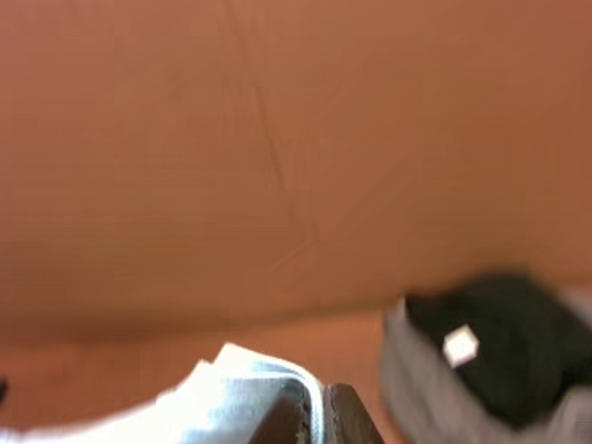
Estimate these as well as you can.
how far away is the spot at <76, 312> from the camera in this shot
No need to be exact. About 0.86 metres.
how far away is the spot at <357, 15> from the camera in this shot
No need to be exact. About 0.54 metres.
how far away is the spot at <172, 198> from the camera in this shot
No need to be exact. About 0.70 metres.
